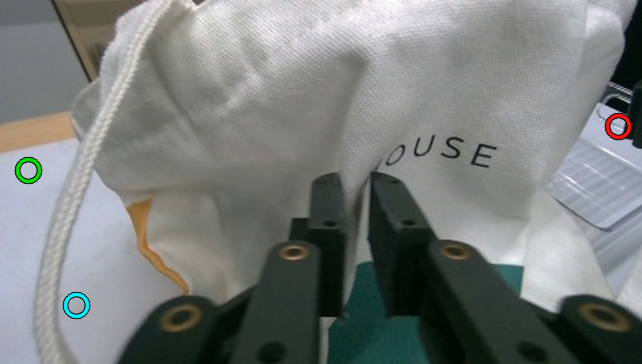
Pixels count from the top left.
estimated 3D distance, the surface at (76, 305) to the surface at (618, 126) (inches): 26.4
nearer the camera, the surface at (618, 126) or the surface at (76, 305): surface at (76, 305)
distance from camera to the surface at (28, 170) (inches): 12.9
